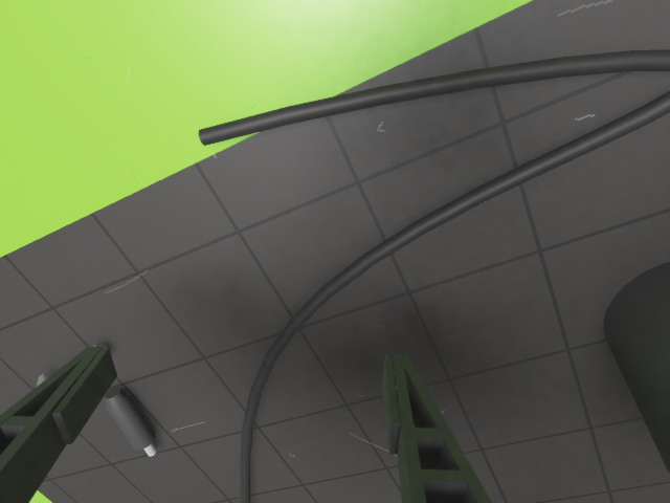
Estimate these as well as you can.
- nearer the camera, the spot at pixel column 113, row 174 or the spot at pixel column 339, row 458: spot at pixel column 113, row 174
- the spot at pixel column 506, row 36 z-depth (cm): 13.3
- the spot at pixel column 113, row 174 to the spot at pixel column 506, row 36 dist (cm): 15.0
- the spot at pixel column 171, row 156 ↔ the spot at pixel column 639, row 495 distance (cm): 29.1
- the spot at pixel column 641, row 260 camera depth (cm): 16.6
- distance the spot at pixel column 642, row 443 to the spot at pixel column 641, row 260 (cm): 10.9
